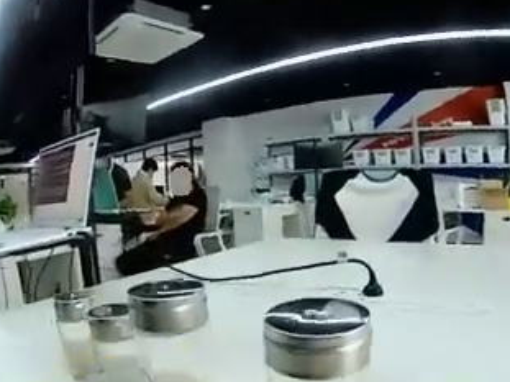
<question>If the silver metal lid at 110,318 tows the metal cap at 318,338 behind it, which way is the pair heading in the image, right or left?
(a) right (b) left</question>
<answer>(b)</answer>
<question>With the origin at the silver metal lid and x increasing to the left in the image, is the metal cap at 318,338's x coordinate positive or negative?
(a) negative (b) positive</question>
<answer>(a)</answer>
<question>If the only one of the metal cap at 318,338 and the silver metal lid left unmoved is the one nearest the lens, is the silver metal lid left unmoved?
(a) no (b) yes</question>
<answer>(a)</answer>
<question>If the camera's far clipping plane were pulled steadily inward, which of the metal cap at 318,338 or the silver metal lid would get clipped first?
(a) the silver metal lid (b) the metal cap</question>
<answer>(a)</answer>
